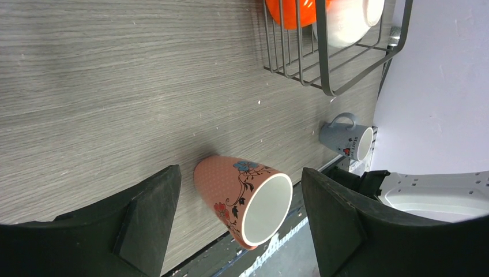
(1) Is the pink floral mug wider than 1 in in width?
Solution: Yes.
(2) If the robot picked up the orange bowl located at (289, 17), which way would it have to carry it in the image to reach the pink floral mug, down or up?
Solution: Down.
